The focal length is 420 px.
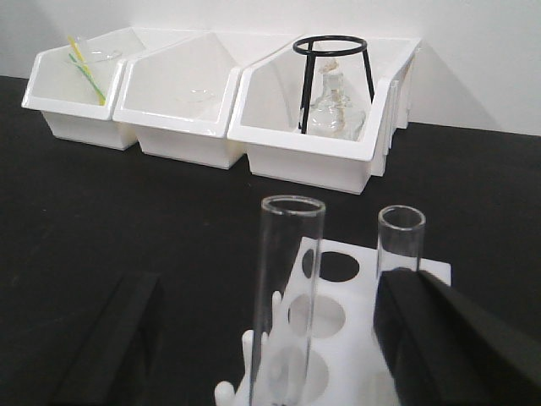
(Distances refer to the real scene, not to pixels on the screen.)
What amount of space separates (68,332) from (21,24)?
0.928m

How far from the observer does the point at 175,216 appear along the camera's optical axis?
1.338 feet

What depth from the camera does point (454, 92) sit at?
1.789 feet

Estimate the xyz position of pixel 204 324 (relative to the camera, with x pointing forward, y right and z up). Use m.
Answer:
(0.292, -0.046, -0.093)

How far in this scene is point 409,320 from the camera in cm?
8.7

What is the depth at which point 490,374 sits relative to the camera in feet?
0.231

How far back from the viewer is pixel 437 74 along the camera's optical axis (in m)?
0.543

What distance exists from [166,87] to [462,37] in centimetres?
37.3

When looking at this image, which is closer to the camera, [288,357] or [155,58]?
[288,357]

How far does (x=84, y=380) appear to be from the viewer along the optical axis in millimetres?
70

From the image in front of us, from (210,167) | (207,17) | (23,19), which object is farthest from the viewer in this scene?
(23,19)

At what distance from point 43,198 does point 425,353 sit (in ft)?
1.546

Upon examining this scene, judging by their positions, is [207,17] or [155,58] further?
[207,17]

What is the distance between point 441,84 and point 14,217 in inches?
20.47

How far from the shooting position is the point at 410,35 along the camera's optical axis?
53.5 cm

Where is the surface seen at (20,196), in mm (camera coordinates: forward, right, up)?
(468, -276, -7)

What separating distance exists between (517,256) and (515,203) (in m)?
0.083

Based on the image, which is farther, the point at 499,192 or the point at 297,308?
the point at 499,192

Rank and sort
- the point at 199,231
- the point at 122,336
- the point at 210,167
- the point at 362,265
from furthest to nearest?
the point at 210,167, the point at 199,231, the point at 362,265, the point at 122,336

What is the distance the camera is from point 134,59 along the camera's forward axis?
509mm

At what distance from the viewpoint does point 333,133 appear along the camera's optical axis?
0.486 metres

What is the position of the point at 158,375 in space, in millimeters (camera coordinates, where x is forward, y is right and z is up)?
(258, -69, -113)

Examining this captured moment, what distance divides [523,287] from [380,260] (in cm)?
22.3
